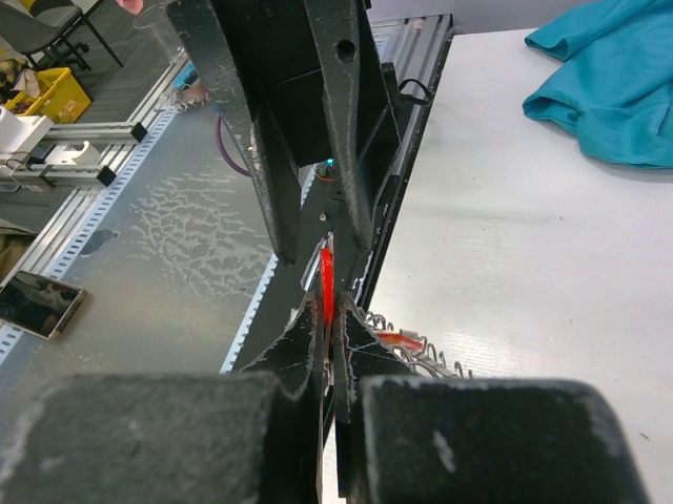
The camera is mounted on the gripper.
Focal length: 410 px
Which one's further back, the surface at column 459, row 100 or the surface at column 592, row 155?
Farther: the surface at column 459, row 100

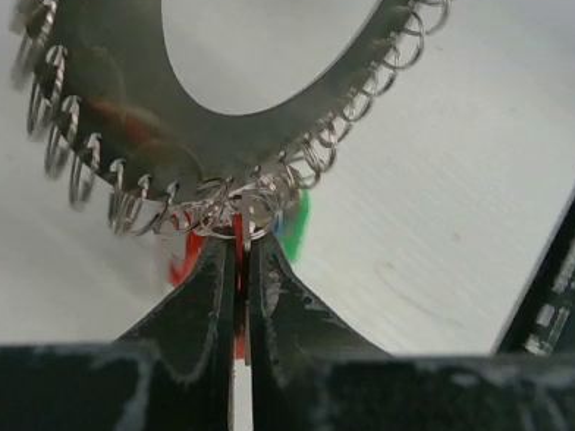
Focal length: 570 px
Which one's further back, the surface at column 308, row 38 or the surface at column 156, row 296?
Farther: the surface at column 308, row 38

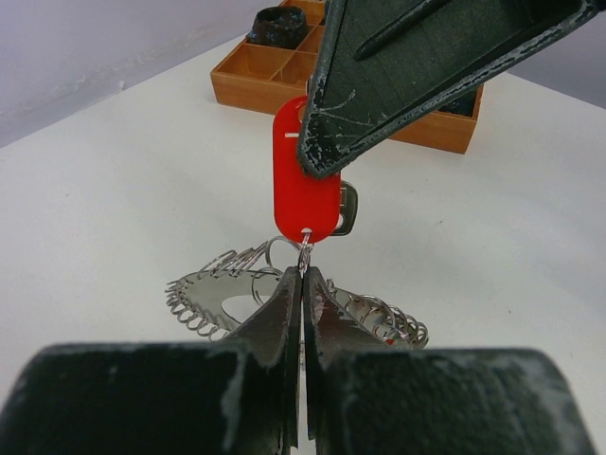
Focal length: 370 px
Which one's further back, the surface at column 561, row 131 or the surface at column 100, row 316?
Farther: the surface at column 561, row 131

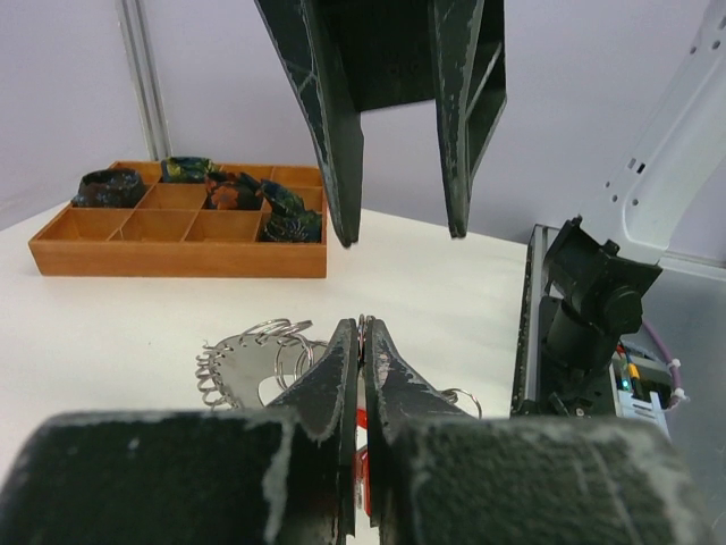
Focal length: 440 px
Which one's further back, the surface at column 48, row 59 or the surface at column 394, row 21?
Farther: the surface at column 48, row 59

